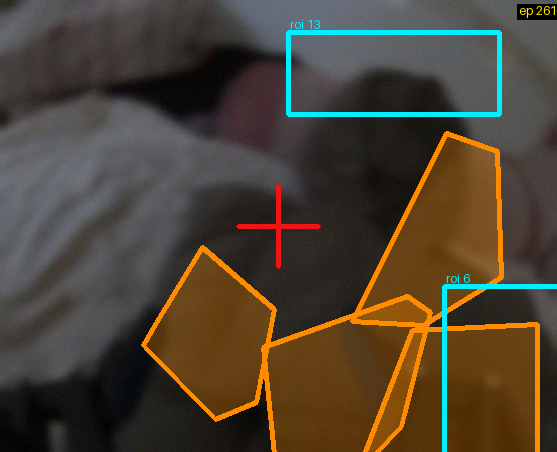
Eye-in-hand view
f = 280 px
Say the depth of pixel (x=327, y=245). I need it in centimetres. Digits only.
21.4
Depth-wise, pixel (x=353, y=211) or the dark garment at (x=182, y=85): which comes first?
pixel (x=353, y=211)
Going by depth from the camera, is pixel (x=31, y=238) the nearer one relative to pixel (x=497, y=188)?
Yes
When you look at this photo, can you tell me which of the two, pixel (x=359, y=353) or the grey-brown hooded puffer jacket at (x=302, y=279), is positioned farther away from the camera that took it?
grey-brown hooded puffer jacket at (x=302, y=279)
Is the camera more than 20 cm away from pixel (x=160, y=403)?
No
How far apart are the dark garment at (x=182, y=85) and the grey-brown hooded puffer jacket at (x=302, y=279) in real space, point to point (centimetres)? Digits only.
46.0
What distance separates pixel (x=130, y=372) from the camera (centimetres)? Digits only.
6.8
